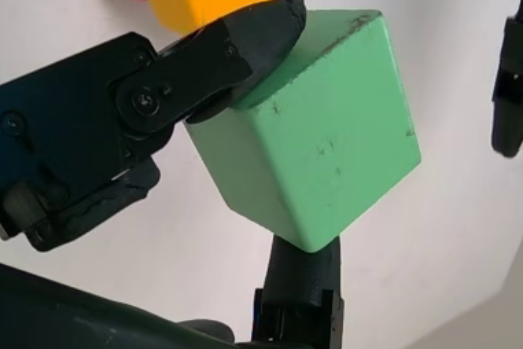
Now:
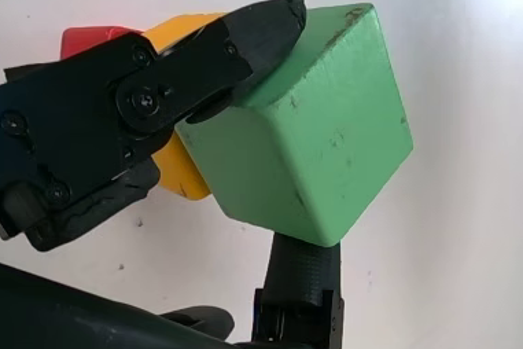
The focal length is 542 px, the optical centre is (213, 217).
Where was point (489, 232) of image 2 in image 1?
[467, 107]
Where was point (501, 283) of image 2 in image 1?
[473, 155]
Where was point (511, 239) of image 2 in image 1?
[488, 116]
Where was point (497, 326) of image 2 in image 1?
[463, 193]
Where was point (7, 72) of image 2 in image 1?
out of view
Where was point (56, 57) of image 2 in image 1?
out of view
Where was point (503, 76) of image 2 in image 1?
out of view
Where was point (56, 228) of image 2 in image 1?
on the gripper
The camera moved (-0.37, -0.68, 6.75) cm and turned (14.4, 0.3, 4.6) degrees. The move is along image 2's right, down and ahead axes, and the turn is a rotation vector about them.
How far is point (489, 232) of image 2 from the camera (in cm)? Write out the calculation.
In image 1: (467, 107)
Lens distortion: small
With the camera's turn undone = (467, 107) rotated by (-14.4, -0.3, -4.6) degrees = (454, 225)
Shift in x = 454 - 489 = -35 px
Pixels from centre = 454 - 213 = 241 px
Depth = (focal length · move right - pixels from centre · move ahead) / shift = (542 · (-0.37) - 241 · 6.75) / (-35) = (-200.54 - 1626.75) / (-35) = -1827.29 / (-35) = 52.2 cm
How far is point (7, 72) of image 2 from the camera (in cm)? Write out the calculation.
In image 1: out of view, so can't triangulate
Estimated depth ≈ 23.2 cm
